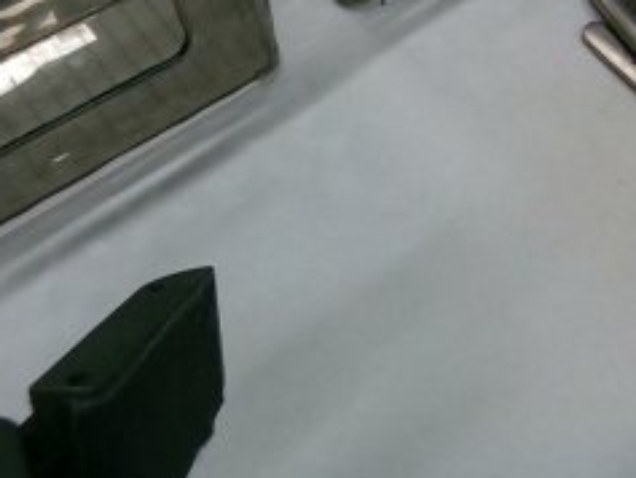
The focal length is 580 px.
- Which is further into the scene, pixel (449,119) or pixel (234,463)?
- pixel (449,119)
- Which is further into the scene, pixel (546,361) or pixel (366,63)?
- pixel (366,63)
- Is pixel (20,173) less than 9.5 cm away from where the picture was taken? Return a boolean.
- false
- Tell me the distance between pixel (20,173) and pixel (234,463). Round it.
- approximately 12 cm
- If I'm looking through this camera, how far away is pixel (336,323)? Round it.
- approximately 19 cm
